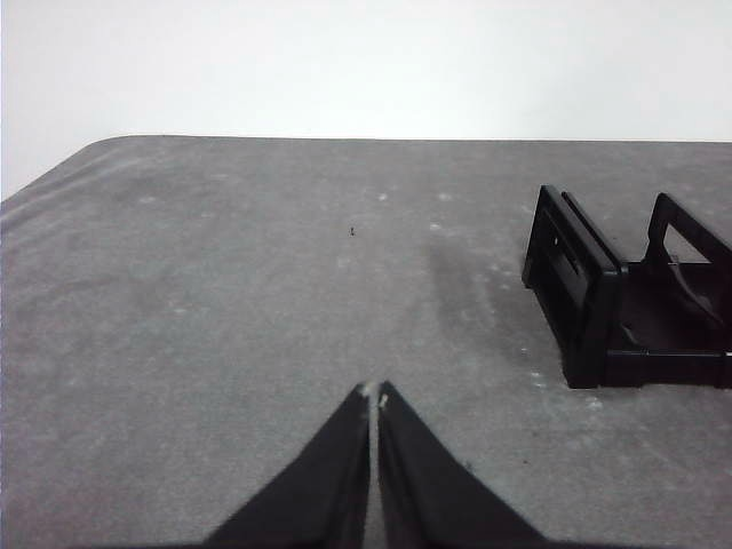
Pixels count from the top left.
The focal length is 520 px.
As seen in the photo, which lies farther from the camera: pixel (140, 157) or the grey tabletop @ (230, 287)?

pixel (140, 157)

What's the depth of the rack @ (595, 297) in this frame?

0.271 m

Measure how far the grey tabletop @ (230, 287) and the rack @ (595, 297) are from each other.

0.249 m

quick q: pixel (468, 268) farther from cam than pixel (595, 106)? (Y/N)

N

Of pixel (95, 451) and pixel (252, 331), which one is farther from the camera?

pixel (252, 331)

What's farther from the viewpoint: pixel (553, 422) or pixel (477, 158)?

pixel (477, 158)

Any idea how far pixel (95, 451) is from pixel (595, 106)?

0.690 m

